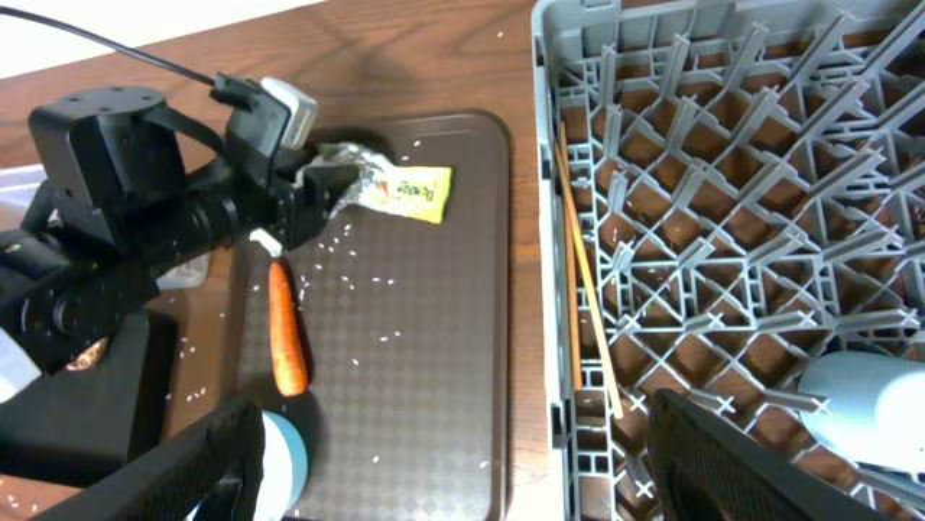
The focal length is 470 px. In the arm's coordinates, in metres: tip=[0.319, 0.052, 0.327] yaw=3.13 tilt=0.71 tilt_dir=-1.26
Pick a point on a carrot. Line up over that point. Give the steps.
Carrot: at (291, 374)
Spot straight below the gripper: (550, 392)
Error right in the picture ≈ -0.250 m
Error up in the picture ≈ 0.009 m
Picture right, in the arm's axes = (cos(yaw), sin(yaw)) = (cos(3.13), sin(3.13)) = (-1.000, 0.012)
Picture up, in the arm's axes = (-sin(yaw), cos(yaw)) = (-0.012, -1.000)
Move = error right × picture right + error up × picture up = -0.250 × (-1.000, 0.012) + 0.009 × (-0.012, -1.000) = (0.250, -0.012) m
New position = tip + move = (0.319, 0.052) + (0.250, -0.012) = (0.569, 0.040) m
Length of the move = √(0.250² + (-0.012)²) = 0.250 m
Lined up to begin with (within 0.02 m)? 0.250 ≥ 0.02, so no
